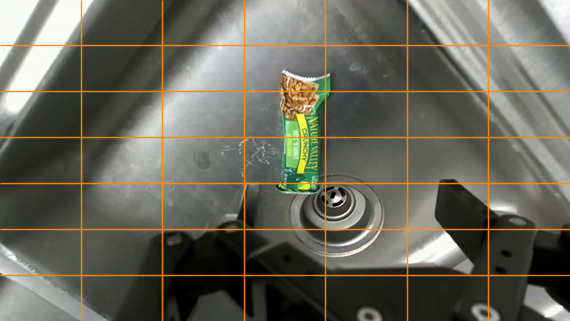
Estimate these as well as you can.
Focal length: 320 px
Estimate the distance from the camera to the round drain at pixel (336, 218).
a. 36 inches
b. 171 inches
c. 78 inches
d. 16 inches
d
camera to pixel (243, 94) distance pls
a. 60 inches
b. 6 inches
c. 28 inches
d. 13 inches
d
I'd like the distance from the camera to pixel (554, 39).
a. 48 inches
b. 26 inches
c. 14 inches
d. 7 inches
d
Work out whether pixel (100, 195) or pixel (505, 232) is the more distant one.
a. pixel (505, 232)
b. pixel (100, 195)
b
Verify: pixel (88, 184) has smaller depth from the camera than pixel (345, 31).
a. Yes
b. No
b
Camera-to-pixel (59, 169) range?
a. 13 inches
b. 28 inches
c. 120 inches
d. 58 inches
a
